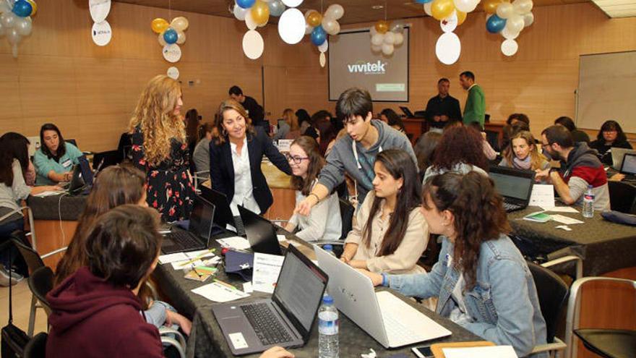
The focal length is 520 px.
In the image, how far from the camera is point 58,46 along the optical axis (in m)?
7.98

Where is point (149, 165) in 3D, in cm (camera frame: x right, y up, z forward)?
(-117, 9, 360)

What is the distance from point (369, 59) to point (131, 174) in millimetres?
9521

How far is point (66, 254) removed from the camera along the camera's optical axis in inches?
83.9

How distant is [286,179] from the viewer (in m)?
5.62

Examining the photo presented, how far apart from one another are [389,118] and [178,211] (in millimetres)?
4148

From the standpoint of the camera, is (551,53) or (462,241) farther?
(551,53)

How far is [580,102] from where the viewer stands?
8.85 metres

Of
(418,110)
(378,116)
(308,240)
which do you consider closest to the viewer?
(308,240)

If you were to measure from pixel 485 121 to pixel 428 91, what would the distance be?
1.63 metres

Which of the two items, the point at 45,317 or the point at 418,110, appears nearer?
the point at 45,317

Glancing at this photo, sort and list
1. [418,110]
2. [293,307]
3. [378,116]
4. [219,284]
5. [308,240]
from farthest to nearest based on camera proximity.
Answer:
[418,110], [378,116], [308,240], [219,284], [293,307]

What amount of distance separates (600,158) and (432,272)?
16.6 ft

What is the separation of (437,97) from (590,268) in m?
6.47

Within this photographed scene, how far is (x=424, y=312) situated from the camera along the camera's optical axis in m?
2.01

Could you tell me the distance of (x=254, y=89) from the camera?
37.2ft

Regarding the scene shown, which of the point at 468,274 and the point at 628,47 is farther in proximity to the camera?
the point at 628,47

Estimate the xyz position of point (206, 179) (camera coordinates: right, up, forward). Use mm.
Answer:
(-1300, 0, 6043)

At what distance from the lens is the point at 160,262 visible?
8.90ft

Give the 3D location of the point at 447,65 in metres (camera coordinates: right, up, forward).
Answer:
(2.61, 2.30, 10.51)

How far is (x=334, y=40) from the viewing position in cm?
1179

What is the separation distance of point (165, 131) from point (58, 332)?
6.98 feet

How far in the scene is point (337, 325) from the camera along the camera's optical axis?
5.74 feet
